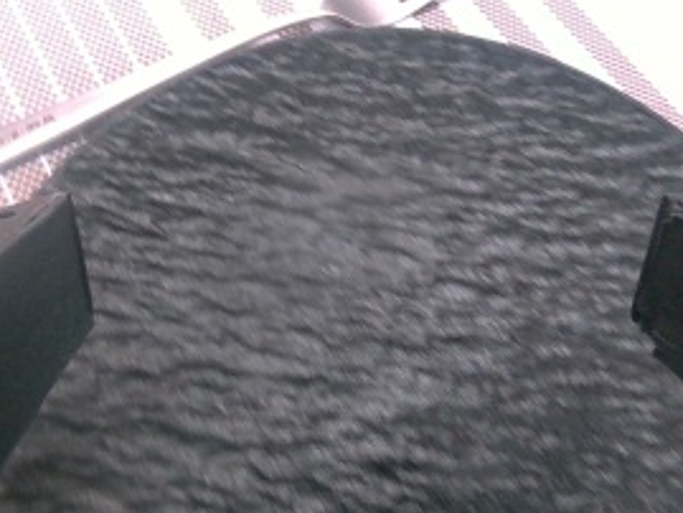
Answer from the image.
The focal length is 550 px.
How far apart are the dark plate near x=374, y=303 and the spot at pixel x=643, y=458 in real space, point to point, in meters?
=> About 0.076m apart.
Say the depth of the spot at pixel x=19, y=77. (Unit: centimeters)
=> It's roughly 16.2cm from the lens.
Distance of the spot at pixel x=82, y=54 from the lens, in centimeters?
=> It's roughly 16.8cm from the lens.
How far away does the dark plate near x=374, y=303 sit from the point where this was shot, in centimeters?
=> Roughly 14.5cm from the viewpoint.
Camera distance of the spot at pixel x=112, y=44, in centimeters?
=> Estimated at 17.0cm.
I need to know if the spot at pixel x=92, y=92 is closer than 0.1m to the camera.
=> No.
